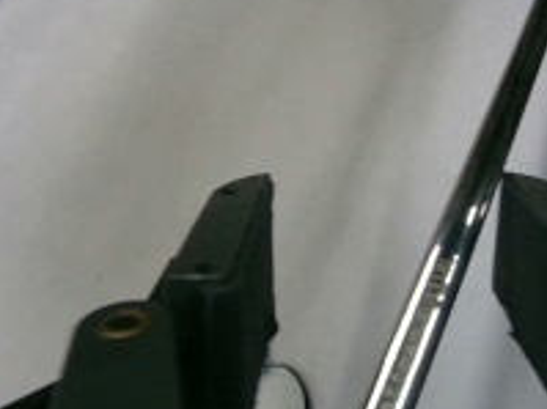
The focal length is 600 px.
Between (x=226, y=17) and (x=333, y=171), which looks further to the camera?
(x=226, y=17)

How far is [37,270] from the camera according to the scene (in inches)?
6.91

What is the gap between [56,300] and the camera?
0.17 metres

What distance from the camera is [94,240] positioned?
0.18 m

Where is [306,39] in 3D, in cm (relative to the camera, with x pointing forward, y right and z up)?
(19.4, 1.1, 5.4)

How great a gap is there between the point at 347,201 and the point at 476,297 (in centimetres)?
4.4

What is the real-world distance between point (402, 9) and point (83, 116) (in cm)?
10.9

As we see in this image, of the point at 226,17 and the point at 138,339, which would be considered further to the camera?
the point at 226,17

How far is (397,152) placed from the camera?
0.17 metres

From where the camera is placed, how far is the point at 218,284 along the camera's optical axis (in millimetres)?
74

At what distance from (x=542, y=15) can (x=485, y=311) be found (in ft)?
0.26

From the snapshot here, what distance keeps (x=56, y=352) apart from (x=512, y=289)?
0.403 ft

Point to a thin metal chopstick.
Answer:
[443,262]

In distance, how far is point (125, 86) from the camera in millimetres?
196

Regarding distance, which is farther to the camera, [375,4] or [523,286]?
[375,4]

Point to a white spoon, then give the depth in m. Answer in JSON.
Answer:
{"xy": [273, 407], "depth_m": 0.152}

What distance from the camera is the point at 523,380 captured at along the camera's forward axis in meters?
0.15

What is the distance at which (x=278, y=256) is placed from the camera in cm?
16.7

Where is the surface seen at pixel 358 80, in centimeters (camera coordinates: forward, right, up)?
(18.5, 2.7, 3.9)
